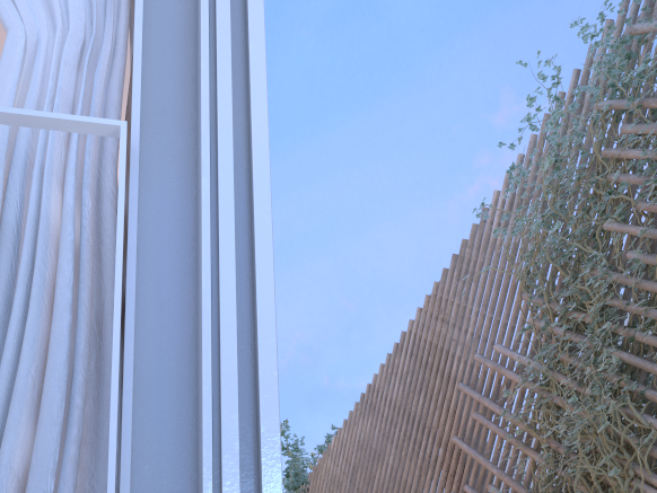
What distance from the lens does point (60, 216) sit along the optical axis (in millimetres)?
1218

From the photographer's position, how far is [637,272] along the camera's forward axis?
131 inches

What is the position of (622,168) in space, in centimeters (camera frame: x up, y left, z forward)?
(24, -101, 350)

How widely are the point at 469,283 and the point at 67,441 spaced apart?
3.81 m

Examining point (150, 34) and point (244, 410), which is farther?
point (150, 34)

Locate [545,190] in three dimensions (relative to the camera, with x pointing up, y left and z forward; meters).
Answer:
(0.20, -0.87, 4.01)

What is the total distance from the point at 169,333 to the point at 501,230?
352 centimetres

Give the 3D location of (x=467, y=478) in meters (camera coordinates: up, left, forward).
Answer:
(-1.05, -0.66, 4.27)

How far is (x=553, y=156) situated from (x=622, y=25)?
0.51 meters

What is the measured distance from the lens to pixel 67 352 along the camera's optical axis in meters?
1.06

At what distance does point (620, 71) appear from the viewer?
3685mm

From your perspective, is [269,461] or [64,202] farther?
[64,202]

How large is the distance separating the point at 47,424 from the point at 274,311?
0.27 meters

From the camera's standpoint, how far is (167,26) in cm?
138

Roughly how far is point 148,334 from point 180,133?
0.99 ft

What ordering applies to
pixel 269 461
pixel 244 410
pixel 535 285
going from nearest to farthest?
pixel 269 461 < pixel 244 410 < pixel 535 285

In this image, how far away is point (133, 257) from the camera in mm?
1042

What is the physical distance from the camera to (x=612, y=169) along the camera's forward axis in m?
3.58

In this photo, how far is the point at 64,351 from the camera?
105 cm

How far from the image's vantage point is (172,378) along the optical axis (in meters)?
1.04

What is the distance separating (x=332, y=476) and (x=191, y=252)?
5.27 metres

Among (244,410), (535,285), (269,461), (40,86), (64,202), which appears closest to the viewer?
(269,461)

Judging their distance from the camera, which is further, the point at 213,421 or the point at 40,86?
the point at 40,86
